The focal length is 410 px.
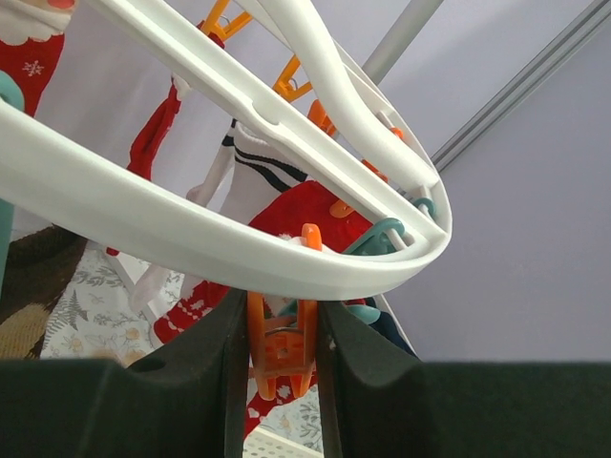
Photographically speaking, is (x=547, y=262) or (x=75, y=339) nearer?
(x=75, y=339)

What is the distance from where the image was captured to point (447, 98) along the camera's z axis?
75.4 centimetres

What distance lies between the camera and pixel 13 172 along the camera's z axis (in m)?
0.065

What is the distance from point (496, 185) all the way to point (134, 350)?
685 mm

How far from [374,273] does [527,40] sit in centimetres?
78.8

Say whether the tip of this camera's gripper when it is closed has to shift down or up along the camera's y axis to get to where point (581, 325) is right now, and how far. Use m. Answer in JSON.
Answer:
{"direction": "down", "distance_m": 0.134}

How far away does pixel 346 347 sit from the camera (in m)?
0.084

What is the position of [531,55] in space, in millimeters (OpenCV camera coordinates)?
(410, -315, 757)

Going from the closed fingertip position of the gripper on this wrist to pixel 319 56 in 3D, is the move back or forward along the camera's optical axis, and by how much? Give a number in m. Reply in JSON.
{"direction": "forward", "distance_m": 0.056}

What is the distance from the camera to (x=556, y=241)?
706 millimetres

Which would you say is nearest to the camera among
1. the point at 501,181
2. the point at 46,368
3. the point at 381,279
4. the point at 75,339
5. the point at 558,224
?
the point at 46,368

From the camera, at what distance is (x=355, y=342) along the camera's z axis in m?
0.088

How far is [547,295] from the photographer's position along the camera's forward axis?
2.299ft

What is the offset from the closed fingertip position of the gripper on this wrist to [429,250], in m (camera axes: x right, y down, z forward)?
(0.056, -0.012, 0.012)

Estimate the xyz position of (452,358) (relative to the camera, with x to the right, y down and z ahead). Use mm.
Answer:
(281, 247, 787)

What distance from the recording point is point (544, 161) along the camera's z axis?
73.9 centimetres

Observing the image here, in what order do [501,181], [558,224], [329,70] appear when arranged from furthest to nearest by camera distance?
[501,181]
[558,224]
[329,70]

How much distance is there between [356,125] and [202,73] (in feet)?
0.358

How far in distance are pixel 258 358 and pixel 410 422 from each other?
91 mm

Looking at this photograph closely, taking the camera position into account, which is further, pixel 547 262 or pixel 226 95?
pixel 547 262

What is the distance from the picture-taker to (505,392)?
0.108ft

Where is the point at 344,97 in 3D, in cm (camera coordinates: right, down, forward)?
(2.0, -6.9, 21.6)

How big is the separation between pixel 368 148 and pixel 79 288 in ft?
1.533

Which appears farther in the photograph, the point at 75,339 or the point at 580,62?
the point at 580,62

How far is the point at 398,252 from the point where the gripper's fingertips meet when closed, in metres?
0.043

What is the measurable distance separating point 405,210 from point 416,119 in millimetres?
646

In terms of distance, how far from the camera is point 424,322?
2.743 ft
